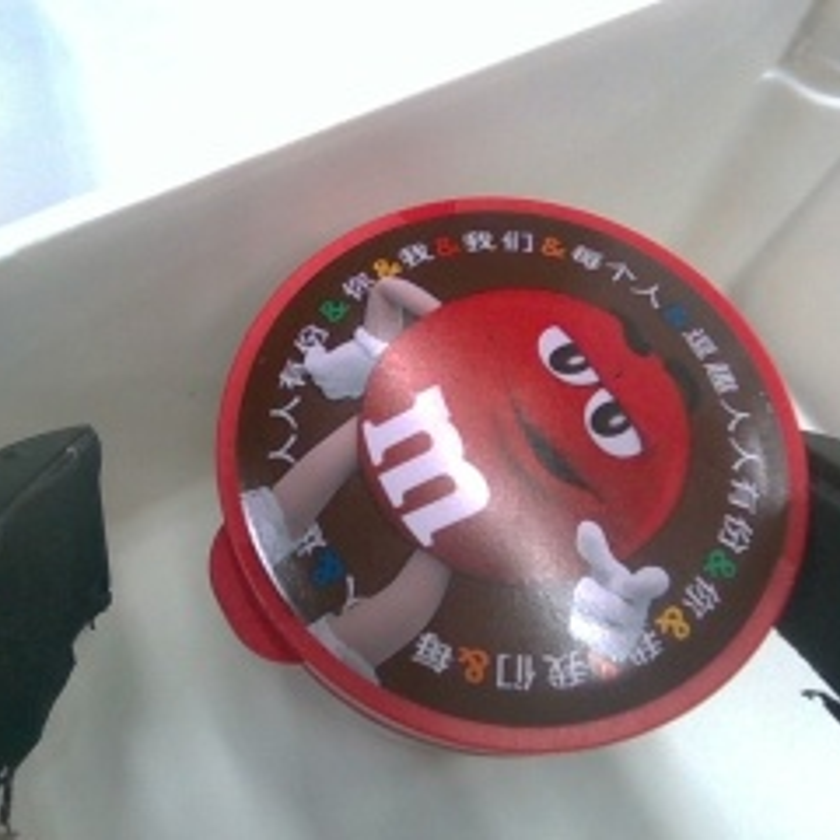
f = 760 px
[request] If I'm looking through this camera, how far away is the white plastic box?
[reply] I'd estimate 8.8 cm.
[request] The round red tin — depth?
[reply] 7.9 cm, roughly.
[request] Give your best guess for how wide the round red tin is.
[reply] 6.1 cm, roughly.
